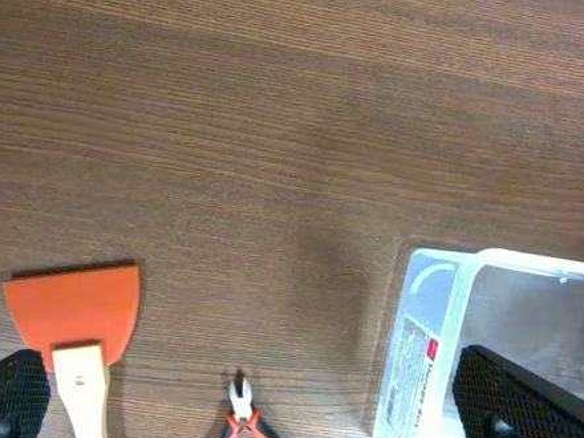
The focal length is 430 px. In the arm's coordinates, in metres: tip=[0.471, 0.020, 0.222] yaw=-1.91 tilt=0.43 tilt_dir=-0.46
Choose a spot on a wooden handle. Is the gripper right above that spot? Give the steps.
Wooden handle: at (81, 369)
Going straight down, the gripper lands at: (237, 254)
Gap right in the picture ≈ -0.112 m
Gap up in the picture ≈ -0.083 m
Picture right, in the arm's axes = (cos(yaw), sin(yaw)) = (cos(-1.91), sin(-1.91)) = (-0.333, -0.943)
Picture up, in the arm's axes = (-sin(yaw), cos(yaw)) = (0.943, -0.333)
Move = gap right · picture right + gap up · picture up = -0.112 · (-0.333, -0.943) + (-0.083) · (0.943, -0.333) = (-0.041, 0.133) m
New position = tip + move = (0.471, 0.020) + (-0.041, 0.133) = (0.430, 0.153) m
Distance to move = √((-0.041)² + 0.133²) = 0.139 m
Lined up (within 0.02 m)? 0.139 ≥ 0.02, so no
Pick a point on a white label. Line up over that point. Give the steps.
White label: at (417, 343)
Going straight down, the gripper lands at: (237, 254)
Gap right in the picture ≈ 0.118 m
Gap up in the picture ≈ -0.053 m
Picture right, in the arm's axes = (cos(yaw), sin(yaw)) = (cos(-1.91), sin(-1.91)) = (-0.333, -0.943)
Picture up, in the arm's axes = (-sin(yaw), cos(yaw)) = (0.943, -0.333)
Move = gap right · picture right + gap up · picture up = 0.118 · (-0.333, -0.943) + (-0.053) · (0.943, -0.333) = (-0.089, -0.094) m
New position = tip + move = (0.471, 0.020) + (-0.089, -0.094) = (0.382, -0.074) m
Distance to move = √((-0.089)² + (-0.094)²) = 0.129 m
Lined up already (within 0.02 m)? 0.129 ≥ 0.02, so no
